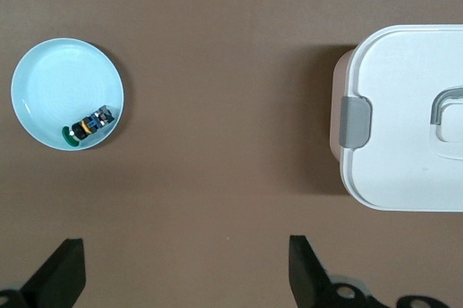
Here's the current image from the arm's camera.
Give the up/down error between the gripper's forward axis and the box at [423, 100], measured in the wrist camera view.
Jog 2.1 in up.

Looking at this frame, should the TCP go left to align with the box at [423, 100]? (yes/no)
no

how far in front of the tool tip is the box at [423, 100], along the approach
Roughly 10.7 in.

